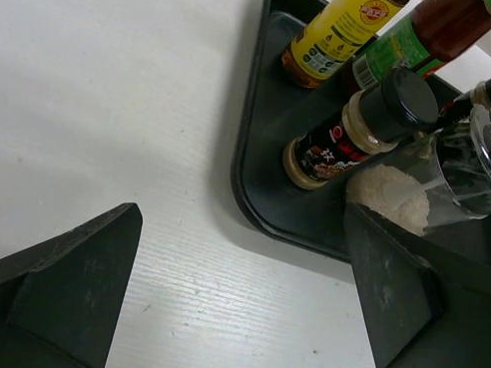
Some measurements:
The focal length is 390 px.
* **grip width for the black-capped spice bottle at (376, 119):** 3.4 centimetres.
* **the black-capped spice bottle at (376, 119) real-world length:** 10.9 centimetres.
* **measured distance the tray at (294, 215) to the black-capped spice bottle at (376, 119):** 9.3 centimetres.
